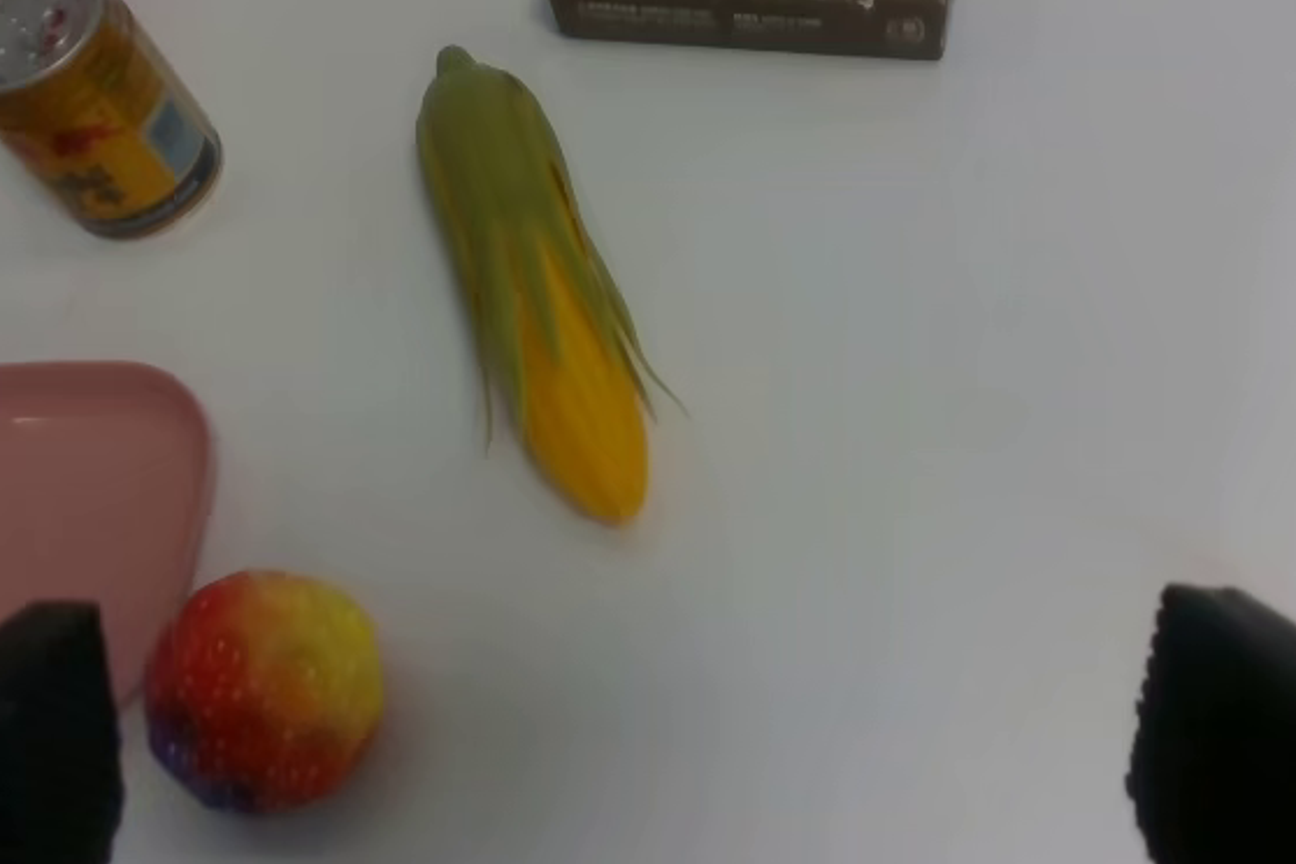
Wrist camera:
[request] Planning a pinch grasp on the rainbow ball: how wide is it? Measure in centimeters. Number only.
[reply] 6.1
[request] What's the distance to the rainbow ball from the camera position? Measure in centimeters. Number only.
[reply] 36.0
